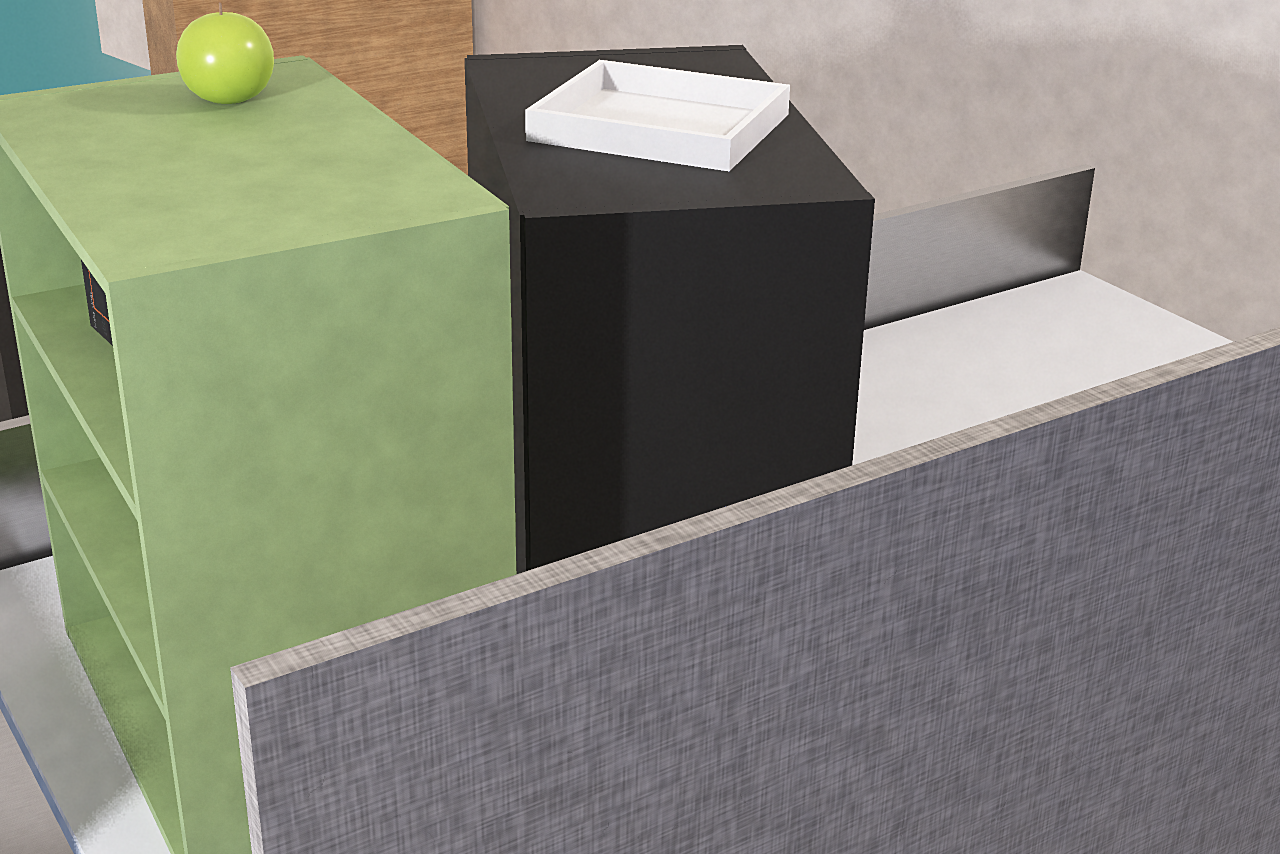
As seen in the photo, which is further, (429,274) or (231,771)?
(231,771)

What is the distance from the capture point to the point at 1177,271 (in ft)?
11.86

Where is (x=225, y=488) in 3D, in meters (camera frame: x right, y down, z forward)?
(-0.310, 0.046, 1.301)

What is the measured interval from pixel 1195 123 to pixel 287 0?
231.4 centimetres

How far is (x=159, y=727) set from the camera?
164.7 cm

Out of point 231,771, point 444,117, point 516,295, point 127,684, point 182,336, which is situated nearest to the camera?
point 182,336

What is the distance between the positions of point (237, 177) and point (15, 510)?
2.302 feet

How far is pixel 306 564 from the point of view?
1366mm

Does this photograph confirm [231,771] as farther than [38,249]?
No

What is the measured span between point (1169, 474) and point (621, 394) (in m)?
0.50

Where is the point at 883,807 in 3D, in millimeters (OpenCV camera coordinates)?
(169, 264, 1205)

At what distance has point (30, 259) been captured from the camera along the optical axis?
1606 millimetres

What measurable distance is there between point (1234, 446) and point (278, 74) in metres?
0.91

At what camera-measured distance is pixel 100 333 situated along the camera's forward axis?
154.1cm

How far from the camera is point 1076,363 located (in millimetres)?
2404

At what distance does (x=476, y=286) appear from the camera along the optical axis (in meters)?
1.33

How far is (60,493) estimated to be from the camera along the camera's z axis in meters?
1.66

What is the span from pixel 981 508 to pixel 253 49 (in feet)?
2.51

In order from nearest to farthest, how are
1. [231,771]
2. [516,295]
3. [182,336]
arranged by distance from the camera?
[182,336] < [231,771] < [516,295]

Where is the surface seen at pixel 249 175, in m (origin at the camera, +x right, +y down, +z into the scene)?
(-0.309, -0.199, 1.377)

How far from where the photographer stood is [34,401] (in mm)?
1666

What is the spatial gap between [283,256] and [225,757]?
42.9 centimetres

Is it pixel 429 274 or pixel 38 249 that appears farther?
pixel 38 249
